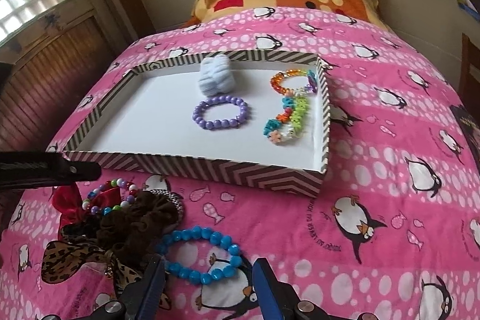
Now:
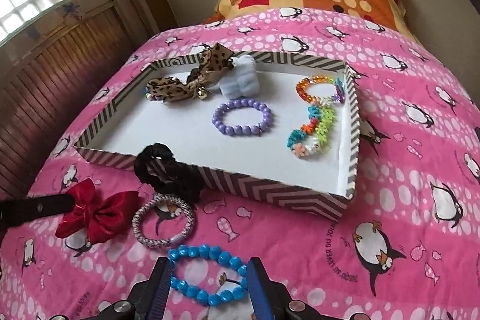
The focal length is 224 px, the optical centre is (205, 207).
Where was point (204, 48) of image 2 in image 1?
[182, 52]
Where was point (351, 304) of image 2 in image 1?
[338, 273]
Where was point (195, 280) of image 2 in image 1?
[186, 262]
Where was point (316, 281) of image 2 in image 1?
[301, 253]
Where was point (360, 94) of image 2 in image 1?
[332, 83]
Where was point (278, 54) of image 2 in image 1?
[252, 52]
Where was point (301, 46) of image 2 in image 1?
[275, 44]
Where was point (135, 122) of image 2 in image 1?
[119, 125]
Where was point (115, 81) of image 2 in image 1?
[98, 88]
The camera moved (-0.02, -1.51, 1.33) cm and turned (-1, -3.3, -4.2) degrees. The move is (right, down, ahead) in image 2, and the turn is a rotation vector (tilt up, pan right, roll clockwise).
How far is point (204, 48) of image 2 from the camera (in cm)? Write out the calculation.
Same point in image 1: (182, 52)
Lens distortion: too large to triangulate
Estimated depth ≈ 37.5 cm
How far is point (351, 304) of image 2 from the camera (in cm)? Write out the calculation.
Same point in image 1: (338, 273)
Lens distortion: too large to triangulate
Estimated depth ≈ 12.5 cm
